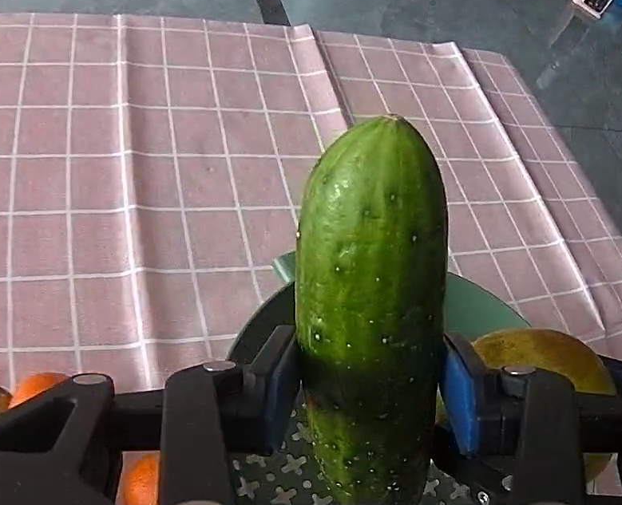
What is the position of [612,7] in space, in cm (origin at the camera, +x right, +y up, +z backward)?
(118.7, 96.7, -200.4)

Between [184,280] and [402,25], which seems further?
[402,25]

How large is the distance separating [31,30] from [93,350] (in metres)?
0.28

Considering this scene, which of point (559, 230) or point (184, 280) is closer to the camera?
point (184, 280)

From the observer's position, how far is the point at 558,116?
1.38 metres

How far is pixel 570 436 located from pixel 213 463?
0.05 metres

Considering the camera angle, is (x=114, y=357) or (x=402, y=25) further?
(x=402, y=25)

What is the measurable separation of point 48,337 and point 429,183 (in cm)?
26.8

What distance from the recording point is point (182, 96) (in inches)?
17.44

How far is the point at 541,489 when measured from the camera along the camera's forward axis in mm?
65

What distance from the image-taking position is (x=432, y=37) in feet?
4.56

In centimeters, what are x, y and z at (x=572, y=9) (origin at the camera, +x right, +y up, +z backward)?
(91.7, 85.9, -183.9)

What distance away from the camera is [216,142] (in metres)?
0.43

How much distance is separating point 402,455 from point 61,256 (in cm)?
27.3

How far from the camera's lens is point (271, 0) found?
1.27 metres

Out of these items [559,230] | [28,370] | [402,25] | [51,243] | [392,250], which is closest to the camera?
[392,250]

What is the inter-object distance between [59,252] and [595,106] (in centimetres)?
153.2

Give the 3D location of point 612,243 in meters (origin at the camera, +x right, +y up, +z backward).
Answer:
(0.281, 0.005, -0.508)

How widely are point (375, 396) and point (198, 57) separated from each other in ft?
1.34

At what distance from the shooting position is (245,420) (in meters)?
0.10

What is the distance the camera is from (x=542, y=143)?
0.56 meters

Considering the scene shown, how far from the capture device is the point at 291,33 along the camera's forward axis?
52.8 cm

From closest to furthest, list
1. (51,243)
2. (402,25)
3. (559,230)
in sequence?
(51,243) < (559,230) < (402,25)
